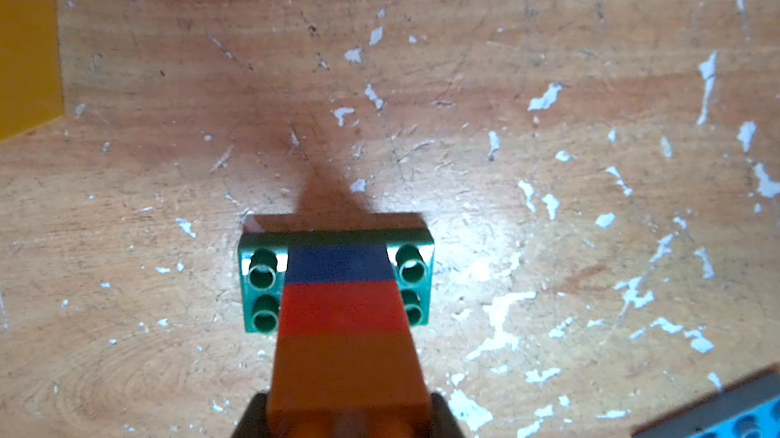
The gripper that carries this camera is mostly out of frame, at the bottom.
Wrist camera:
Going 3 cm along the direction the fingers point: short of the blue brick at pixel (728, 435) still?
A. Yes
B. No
A
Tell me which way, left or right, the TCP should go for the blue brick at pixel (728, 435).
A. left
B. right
B
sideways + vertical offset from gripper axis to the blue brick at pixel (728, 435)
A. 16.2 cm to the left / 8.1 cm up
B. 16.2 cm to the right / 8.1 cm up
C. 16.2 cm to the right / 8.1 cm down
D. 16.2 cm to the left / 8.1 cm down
C
